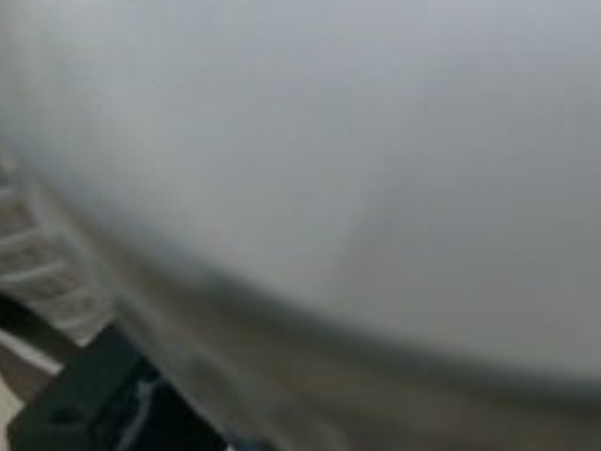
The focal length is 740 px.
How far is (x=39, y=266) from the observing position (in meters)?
0.135

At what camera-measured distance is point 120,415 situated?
0.073 metres

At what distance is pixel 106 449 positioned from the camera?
7.0 centimetres

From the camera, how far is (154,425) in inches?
3.04
